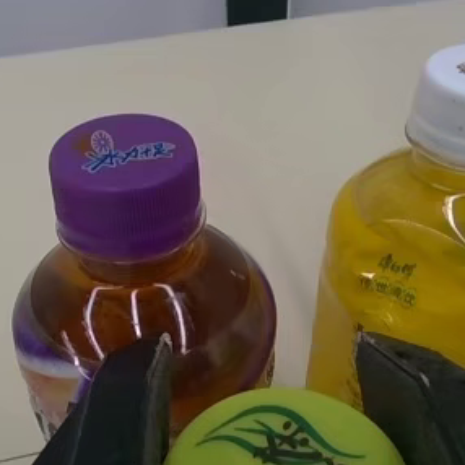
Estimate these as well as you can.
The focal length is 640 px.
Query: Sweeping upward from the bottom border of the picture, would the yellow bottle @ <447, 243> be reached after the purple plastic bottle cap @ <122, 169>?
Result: no
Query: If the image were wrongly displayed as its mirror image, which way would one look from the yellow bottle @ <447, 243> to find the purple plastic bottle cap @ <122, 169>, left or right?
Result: right
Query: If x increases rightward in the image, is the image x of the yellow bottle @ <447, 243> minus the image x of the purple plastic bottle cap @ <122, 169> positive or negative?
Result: positive
